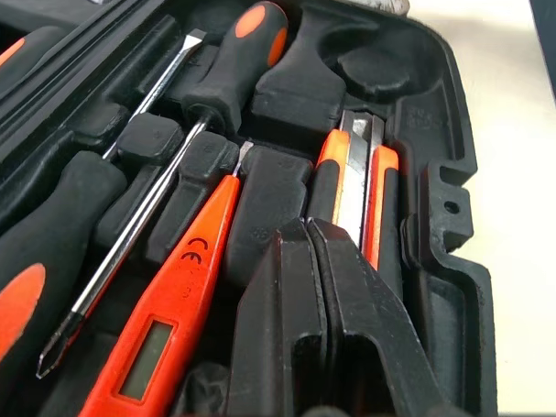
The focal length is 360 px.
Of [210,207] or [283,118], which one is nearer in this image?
[210,207]

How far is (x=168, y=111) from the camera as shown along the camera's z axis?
14.0 cm

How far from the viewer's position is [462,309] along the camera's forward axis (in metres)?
0.093

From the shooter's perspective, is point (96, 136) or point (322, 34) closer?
point (96, 136)

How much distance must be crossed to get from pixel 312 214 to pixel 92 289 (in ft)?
0.213

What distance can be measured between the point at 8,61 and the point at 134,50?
1.68 inches

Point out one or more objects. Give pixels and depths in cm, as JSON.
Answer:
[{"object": "slim orange tester screwdriver", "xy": [171, 322], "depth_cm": 8.4}, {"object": "utility knife", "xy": [354, 188], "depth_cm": 12.1}]

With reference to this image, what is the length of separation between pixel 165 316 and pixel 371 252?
59mm

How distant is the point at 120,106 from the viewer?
12.7 centimetres

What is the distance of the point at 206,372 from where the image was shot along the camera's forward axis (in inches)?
3.35

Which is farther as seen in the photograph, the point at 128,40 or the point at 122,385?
the point at 128,40

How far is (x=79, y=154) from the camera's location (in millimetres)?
112

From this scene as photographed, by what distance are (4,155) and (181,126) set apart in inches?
2.26

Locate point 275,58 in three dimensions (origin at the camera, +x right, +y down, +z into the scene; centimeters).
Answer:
(-0.1, -6.7, 16.2)

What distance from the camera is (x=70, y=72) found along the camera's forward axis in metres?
0.124

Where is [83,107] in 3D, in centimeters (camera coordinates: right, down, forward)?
(-6.6, -3.4, 12.2)

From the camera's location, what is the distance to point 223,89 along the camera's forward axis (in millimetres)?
136

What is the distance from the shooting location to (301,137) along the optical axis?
0.138 metres
